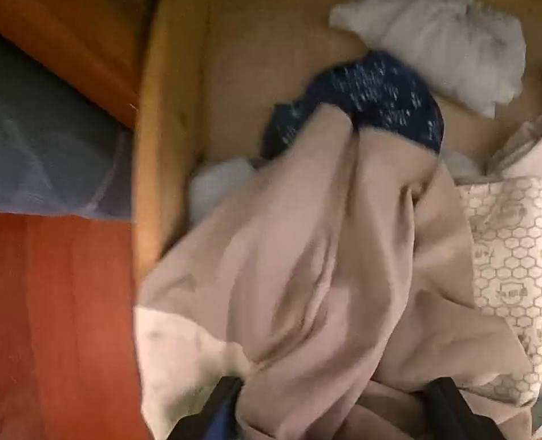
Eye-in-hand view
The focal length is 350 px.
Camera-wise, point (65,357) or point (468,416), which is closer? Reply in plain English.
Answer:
Comparing how far point (65,357) and point (468,416) are from the camera, the nearer is point (468,416).
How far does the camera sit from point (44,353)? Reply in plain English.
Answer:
The depth of point (44,353) is 493mm.
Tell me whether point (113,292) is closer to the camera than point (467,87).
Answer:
no
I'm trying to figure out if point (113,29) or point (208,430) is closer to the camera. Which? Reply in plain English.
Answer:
Checking point (113,29) against point (208,430), the one with less depth is point (208,430).
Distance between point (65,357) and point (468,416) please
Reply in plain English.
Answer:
The distance separating point (65,357) and point (468,416) is roughly 595mm.
